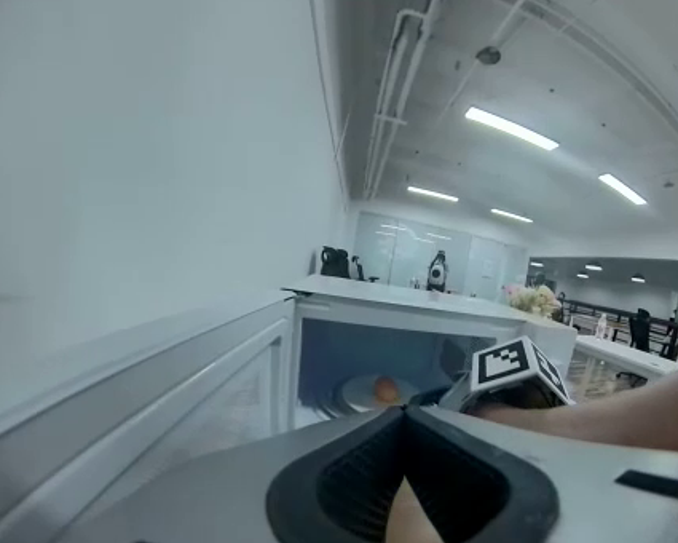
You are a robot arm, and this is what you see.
**Question:** the depth at point 415,128? [centimeters] Reply in plain English.
**Answer:** The camera depth at point 415,128 is 386 centimeters.

**Question:** How far does the camera sit from point 500,323? [centimeters] Reply in plain English.
**Answer:** In camera coordinates, point 500,323 has a depth of 29 centimeters.

**Question:** From the camera, how far is point 485,93? [centimeters] Reply in plain English.
**Answer:** The camera's distance to point 485,93 comes out to 246 centimeters.

**Question:** Now determine: point 447,198 or point 552,91, which is farther from the camera? Reply in plain English.
**Answer:** For point 447,198 versus point 552,91, the deeper object is point 447,198.

**Question:** closer one? point 417,109 / point 461,182
Reply in plain English.
**Answer:** Of point 417,109 and point 461,182, the lower depth value goes to point 417,109.

